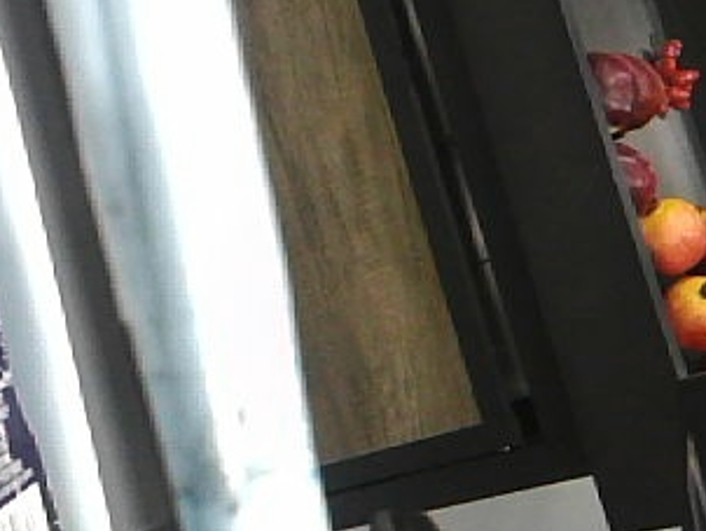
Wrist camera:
**Question:** What is the true 3D distance from the basket handle near [148, 192] to the spot at pixel [255, 288]? Give it in centimeters.
**Answer:** About 0.8 centimetres.

**Question:** From the camera, how far is the basket handle near [148, 192]? Give it in centimeters.
**Answer:** About 6.2 centimetres.

**Question:** which is nearer, the spot at pixel [61, 419] or the spot at pixel [220, 291]
**Answer:** The spot at pixel [220, 291].

